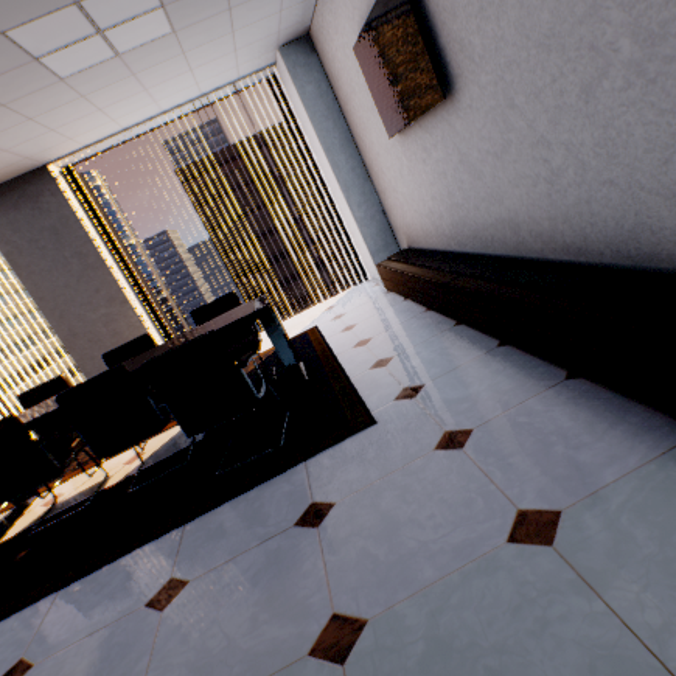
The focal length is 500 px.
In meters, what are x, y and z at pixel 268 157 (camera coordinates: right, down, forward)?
(-8.03, -21.36, 60.14)

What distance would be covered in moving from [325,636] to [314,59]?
19.6ft

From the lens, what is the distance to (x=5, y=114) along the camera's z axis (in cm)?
442

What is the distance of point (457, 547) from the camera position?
1.72m

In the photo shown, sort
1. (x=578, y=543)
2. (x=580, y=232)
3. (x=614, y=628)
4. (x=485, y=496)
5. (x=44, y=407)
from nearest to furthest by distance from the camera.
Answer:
1. (x=614, y=628)
2. (x=578, y=543)
3. (x=485, y=496)
4. (x=580, y=232)
5. (x=44, y=407)

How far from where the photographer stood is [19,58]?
367 cm

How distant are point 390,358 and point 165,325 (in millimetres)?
4356

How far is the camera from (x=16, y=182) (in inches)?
242

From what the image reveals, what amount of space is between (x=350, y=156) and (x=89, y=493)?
15.0 feet

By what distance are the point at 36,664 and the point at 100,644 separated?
0.35m

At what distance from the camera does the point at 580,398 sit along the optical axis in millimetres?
2192

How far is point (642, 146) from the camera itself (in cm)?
194

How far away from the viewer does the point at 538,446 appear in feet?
6.63

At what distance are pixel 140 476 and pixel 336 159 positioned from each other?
420 centimetres

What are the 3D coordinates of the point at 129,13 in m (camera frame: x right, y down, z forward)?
(-1.47, -2.32, 3.71)

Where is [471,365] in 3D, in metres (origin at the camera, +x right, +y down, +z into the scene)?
(0.84, 0.18, 3.04)

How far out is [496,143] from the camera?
3003mm

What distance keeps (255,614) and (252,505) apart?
0.82 metres

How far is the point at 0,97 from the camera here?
161 inches

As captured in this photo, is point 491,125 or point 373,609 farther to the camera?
point 491,125

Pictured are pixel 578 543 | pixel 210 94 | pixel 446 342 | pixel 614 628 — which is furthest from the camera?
pixel 210 94

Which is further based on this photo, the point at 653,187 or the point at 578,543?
the point at 653,187

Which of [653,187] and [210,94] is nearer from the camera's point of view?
[653,187]
